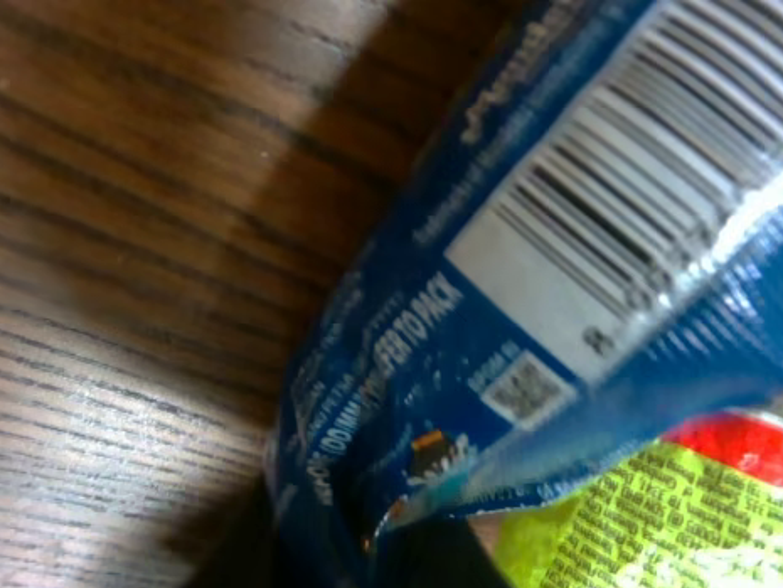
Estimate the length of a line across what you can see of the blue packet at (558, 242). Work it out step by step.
Physical span ≈ 4.5 cm
Edge pixels: (477, 84), (658, 434)
Span in pixels = √((658 − 477)² + (434 − 84)²) = 394 px
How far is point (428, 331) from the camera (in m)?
0.06
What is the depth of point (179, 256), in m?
0.08
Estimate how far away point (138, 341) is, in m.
0.09
